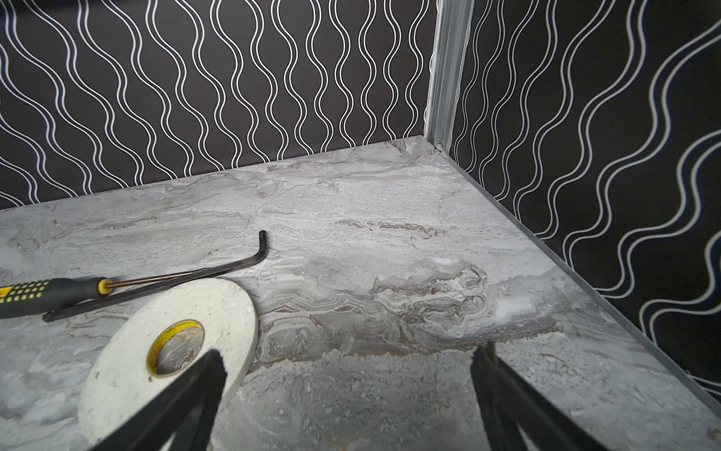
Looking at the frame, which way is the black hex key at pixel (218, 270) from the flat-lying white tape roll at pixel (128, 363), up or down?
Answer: up
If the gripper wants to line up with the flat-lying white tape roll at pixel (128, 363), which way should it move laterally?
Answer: left
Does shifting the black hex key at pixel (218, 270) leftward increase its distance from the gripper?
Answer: yes
